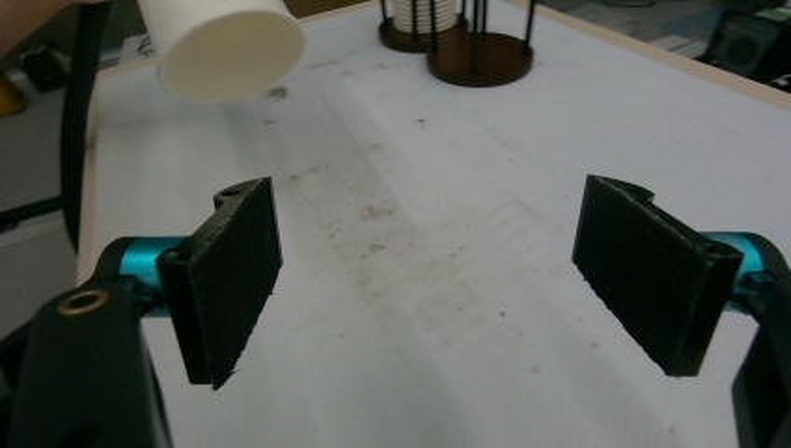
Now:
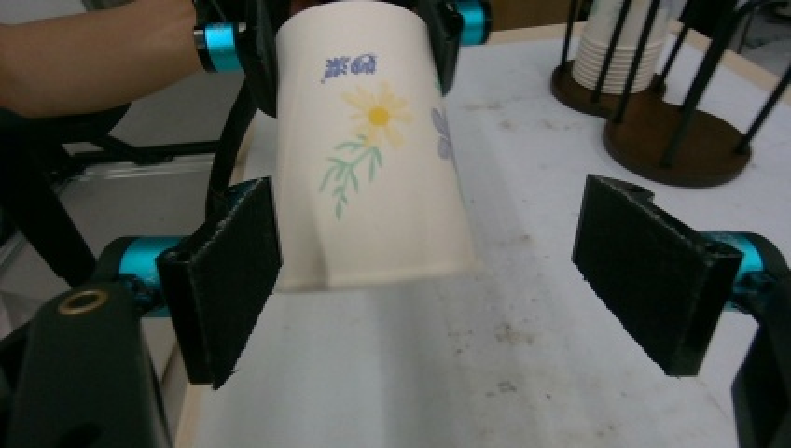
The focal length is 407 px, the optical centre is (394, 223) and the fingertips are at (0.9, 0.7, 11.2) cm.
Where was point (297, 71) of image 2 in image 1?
out of view
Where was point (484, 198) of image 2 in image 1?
[336, 128]
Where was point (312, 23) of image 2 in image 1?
out of view
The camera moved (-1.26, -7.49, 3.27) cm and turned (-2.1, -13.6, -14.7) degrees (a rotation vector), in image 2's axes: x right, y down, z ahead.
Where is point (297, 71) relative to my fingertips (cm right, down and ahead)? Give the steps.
In image 1: out of view, so can't triangulate
Depth by eye ≈ 13.9 cm
Right of the camera = (x - centre x) · depth / focal length = (297 - 394) · 13.9 / 407 = -3.3 cm
Down from the camera = (y - centre y) · depth / focal length = (71 - 223) · 13.9 / 407 = -5.2 cm
From the fingertips = (right, down, depth) - fingertips = (-3.3, -5.2, 13.9) - (0.9, 0.7, 11.2) = (-4.2, -5.9, 2.7) cm
Between the fingers? no
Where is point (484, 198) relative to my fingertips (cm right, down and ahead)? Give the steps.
In image 1: (336, 128)
Lens distortion: small
With the camera's turn undone = (336, 128) rotated by (2.1, 13.6, 14.7) degrees = (460, 113)
Disparity in y = 113 - 198 = -85 px
Pixels from centre = 113 - 223 = -110 px
Depth = (focal length · move down - pixels from centre · move ahead) / disparity = (407 · (-7.49) - (-110) · 3.27) / (-85) = (-3048.43 - (-359.7)) / (-85) = -2688.73 / (-85) = 31.6 cm
Right of the camera = (x - centre x) · depth / focal length = (484 - 394) · 31.6 / 407 = 7.0 cm
Down from the camera = (y - centre y) · depth / focal length = (198 - 223) · 31.6 / 407 = -1.9 cm
From the fingertips = (right, down, depth) - fingertips = (7.0, -1.9, 31.6) - (0.9, 0.7, 11.2) = (6.1, -2.6, 20.4) cm
Between the fingers? no
